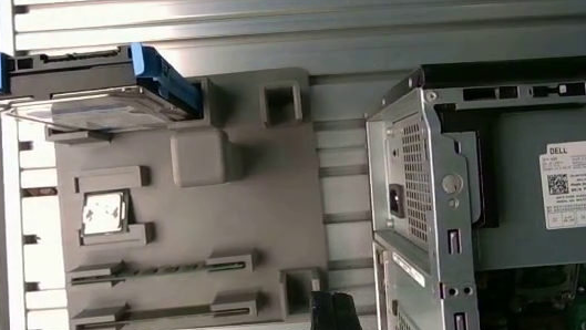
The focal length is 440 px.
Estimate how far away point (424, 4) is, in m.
0.384
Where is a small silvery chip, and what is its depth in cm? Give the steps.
Location: (104, 208)
Endpoints: (83, 215), (126, 211)
Span in pixels = sqrt((126 - 83)^2 + (215 - 211)^2) = 43 px
Physical span: about 3.5 cm
Depth = focal length * physical span / span in pixels = 440 * 3.5 / 43 = 35.8 cm
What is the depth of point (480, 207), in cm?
20.5
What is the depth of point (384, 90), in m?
0.380
